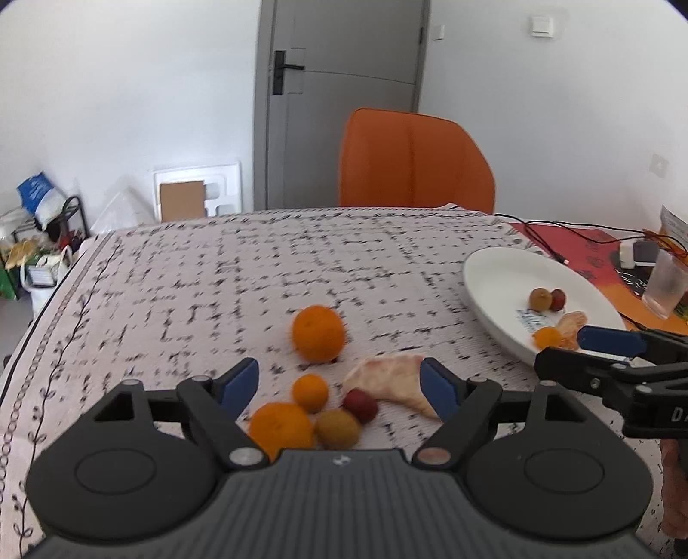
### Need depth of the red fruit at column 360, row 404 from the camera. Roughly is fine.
About 19 cm.

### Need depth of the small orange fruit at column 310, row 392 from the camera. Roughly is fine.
About 19 cm.

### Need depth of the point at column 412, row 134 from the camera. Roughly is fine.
About 77 cm.

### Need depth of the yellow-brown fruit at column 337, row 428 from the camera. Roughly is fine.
About 17 cm.

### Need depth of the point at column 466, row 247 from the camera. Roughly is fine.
About 42 cm.

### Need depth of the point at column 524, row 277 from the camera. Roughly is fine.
About 34 cm.

